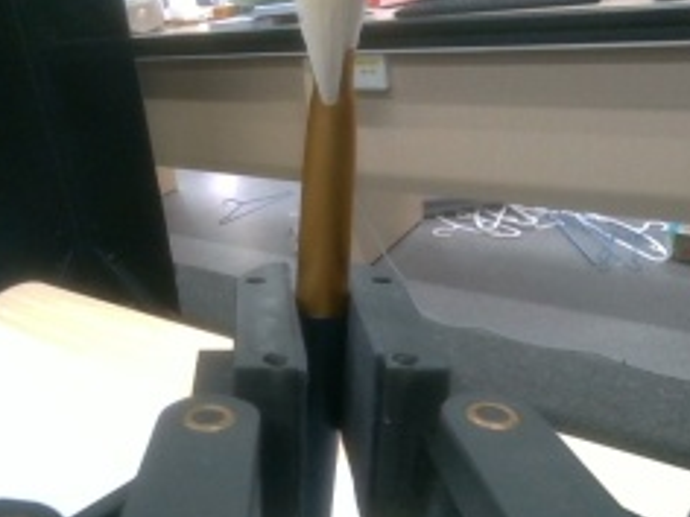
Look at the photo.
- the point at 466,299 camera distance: 1.79 metres.
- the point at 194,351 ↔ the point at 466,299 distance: 1.38 metres.
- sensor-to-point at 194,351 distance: 0.49 metres.
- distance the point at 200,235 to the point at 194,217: 0.18 metres.
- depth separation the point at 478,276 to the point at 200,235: 0.39 metres.
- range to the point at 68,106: 1.33 metres.
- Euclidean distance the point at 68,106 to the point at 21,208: 0.26 metres.
